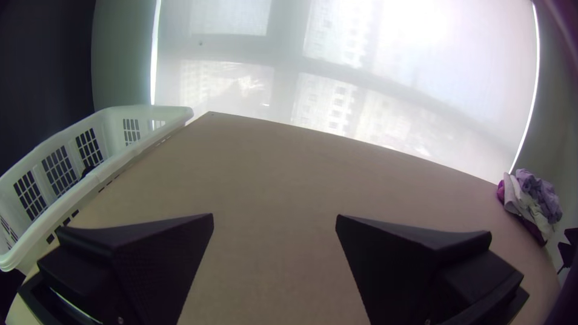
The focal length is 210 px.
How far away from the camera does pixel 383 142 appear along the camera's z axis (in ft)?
2.492

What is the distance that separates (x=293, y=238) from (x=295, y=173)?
12.9cm

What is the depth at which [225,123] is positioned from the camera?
456 mm

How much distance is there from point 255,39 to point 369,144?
506 millimetres

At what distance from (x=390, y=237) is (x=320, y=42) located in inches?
27.85

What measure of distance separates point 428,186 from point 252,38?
0.682 meters

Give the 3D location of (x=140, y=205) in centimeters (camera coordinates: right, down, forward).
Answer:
(-17.6, 5.1, 20.0)

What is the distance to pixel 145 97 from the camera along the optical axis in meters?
0.750

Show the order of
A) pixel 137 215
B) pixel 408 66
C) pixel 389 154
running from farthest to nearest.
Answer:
pixel 408 66 > pixel 389 154 > pixel 137 215

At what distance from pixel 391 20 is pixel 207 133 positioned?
705 mm

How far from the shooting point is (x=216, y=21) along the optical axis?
0.590m

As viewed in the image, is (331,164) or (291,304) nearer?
(291,304)

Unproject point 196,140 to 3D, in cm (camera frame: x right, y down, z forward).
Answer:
(-17.1, -4.1, 36.1)

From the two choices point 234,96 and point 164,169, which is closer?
point 164,169

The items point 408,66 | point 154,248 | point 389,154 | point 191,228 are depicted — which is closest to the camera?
point 154,248

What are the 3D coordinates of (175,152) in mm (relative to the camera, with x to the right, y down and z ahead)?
(-190, -18, 314)

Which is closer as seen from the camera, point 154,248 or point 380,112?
point 154,248

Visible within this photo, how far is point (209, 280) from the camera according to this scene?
15.1 cm

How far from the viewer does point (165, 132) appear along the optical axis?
360 millimetres

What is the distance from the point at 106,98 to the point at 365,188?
1269 mm

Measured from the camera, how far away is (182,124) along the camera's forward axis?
1.363 feet

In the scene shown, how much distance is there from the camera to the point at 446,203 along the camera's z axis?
0.332m

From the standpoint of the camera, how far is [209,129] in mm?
417
